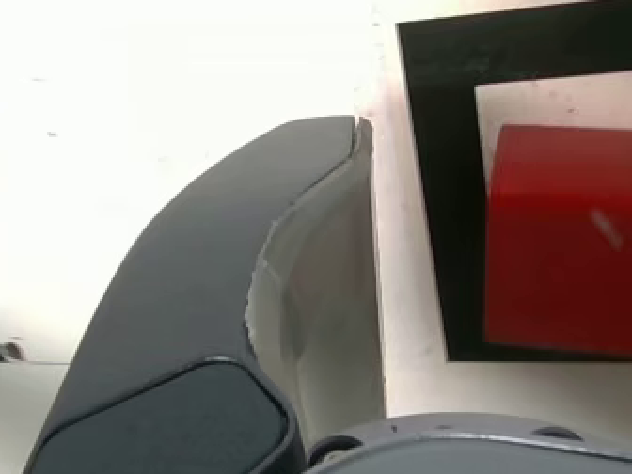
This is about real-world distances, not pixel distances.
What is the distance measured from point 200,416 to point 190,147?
0.16 metres

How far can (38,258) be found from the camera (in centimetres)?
25.7

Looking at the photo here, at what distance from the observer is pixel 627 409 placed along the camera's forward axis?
22.0 centimetres

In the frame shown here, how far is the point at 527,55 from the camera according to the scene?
0.18 metres

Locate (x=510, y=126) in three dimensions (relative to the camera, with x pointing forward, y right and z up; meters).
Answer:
(0.186, 0.050, 0.028)

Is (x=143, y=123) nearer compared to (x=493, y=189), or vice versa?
(x=493, y=189)

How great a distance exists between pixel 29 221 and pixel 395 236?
0.12 m

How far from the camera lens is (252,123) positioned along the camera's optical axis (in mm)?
208

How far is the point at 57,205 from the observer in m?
0.24

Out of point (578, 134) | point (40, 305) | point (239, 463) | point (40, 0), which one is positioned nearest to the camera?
point (239, 463)

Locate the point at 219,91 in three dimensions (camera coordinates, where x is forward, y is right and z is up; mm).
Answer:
(206, -27, 41)

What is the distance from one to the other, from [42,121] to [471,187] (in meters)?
0.13

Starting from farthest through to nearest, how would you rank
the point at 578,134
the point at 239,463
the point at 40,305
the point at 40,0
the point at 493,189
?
the point at 40,305 > the point at 40,0 > the point at 578,134 > the point at 493,189 > the point at 239,463

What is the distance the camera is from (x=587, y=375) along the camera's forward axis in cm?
21.8

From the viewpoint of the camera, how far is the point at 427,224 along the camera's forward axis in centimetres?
20.8

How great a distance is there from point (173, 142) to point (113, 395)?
0.500 feet

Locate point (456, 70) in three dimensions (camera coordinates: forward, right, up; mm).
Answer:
(184, 36, 43)

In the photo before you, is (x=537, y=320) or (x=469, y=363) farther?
(x=469, y=363)

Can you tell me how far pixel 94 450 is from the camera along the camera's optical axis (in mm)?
70

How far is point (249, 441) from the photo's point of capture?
0.07 m

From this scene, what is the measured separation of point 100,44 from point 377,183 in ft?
0.29

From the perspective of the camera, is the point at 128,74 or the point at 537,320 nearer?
the point at 537,320

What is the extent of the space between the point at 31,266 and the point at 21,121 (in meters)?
0.06
